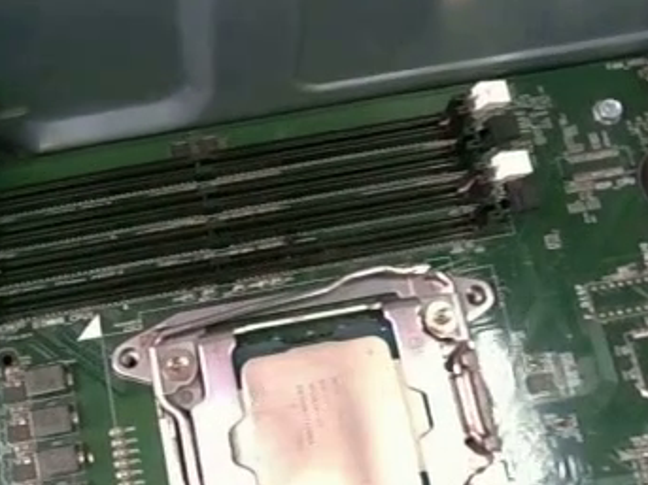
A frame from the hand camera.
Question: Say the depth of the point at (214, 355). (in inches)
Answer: 7.4 inches

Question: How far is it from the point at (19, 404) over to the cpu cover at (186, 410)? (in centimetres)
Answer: 4.4 centimetres

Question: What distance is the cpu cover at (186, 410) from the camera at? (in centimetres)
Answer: 18.5 centimetres

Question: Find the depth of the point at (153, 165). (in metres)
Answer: 0.207 metres

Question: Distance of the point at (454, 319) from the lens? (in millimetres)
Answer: 200 millimetres

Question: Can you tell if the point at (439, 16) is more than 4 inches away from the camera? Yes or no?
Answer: Yes

